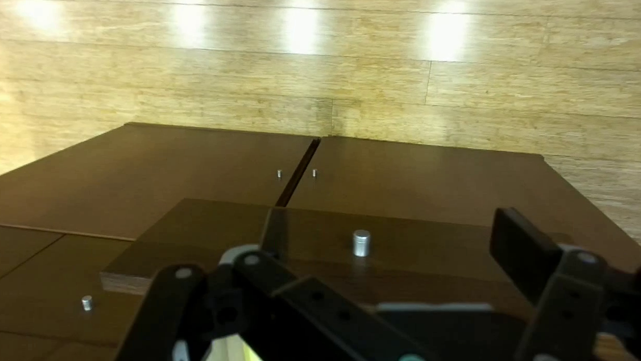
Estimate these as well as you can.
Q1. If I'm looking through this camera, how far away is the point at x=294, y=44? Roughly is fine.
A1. Roughly 1.23 m from the viewpoint.

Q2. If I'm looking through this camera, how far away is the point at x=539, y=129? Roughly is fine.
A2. About 1.22 m from the camera.

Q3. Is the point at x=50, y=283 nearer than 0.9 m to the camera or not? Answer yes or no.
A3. yes

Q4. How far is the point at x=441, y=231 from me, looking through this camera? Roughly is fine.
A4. The point at x=441, y=231 sits about 0.31 m away.

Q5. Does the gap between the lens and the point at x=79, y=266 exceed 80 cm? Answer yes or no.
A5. no

